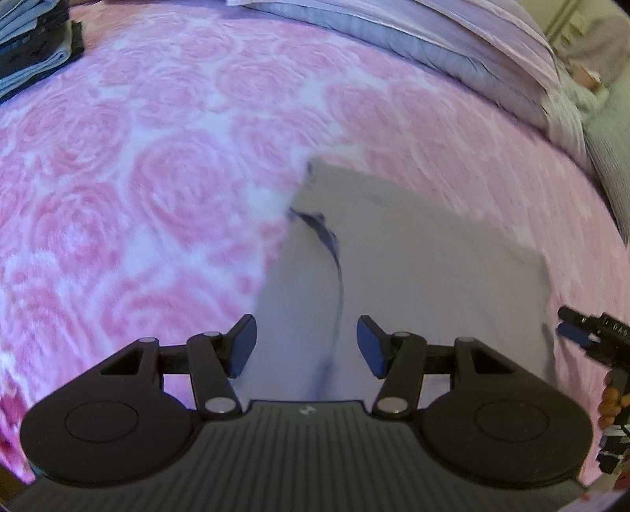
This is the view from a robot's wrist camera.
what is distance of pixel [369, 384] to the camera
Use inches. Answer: 8.1 inches from the camera.
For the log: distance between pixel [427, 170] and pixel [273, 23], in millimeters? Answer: Approximately 415 millimeters.
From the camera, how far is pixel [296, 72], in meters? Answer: It's 0.385 meters away.
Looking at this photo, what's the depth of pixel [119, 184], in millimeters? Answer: It's about 235 millimeters away.
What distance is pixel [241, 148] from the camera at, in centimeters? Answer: I'd estimate 29.0 centimeters.
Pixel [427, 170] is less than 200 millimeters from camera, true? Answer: No.
